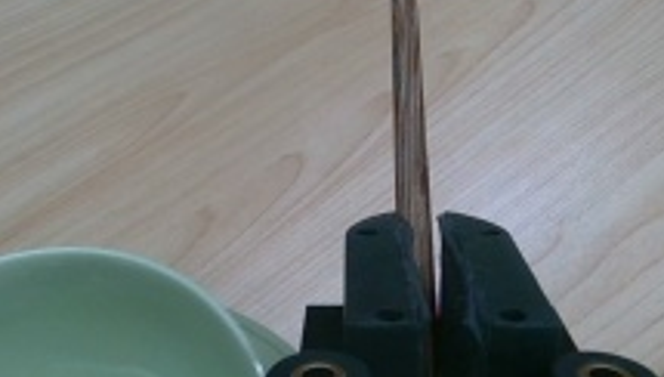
Estimate the distance from the camera to the point at (325, 54). [centimetres] Roughly is fine. -> 30
Estimate how far the point at (569, 230) lies from the point at (112, 44) in the physical scene. [centimetres] Roughly is fine. -> 22
Depth estimate for the point at (338, 23), please. [centimetres] Roughly is fine. -> 32
What's the distance to the point at (569, 230) from the camera position (centimetres)? Roughly is fine. -> 24
